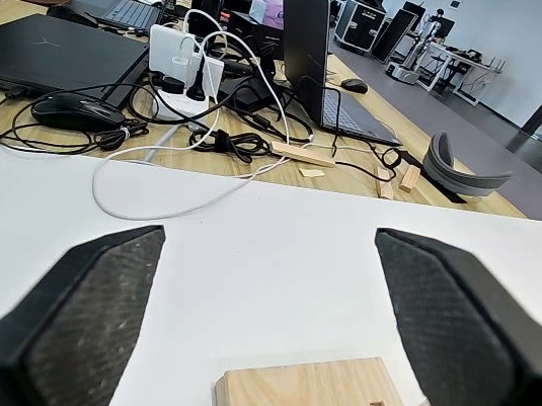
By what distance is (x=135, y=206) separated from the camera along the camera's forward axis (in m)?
0.337

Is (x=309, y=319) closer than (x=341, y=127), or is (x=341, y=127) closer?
(x=309, y=319)

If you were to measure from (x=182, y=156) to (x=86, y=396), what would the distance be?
0.423m

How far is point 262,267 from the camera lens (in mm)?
325

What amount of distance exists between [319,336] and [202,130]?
14.09 inches

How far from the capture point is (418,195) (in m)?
0.618

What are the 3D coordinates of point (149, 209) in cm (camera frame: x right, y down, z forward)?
(-13.5, 0.7, 34.1)

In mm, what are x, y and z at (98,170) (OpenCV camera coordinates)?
(-201, -37, 363)

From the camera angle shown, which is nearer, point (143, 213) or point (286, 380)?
point (286, 380)

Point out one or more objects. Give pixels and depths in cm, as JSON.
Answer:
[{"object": "wooden desk", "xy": [8, 111], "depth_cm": 40.5}]

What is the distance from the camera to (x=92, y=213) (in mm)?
311

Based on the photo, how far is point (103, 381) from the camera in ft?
0.211

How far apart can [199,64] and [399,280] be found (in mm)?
573

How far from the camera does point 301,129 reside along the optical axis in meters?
0.691

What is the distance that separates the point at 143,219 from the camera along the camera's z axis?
1.067 ft

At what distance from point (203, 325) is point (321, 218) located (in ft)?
0.777

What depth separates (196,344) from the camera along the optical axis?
9.37 inches

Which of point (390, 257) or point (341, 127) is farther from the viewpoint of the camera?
point (341, 127)
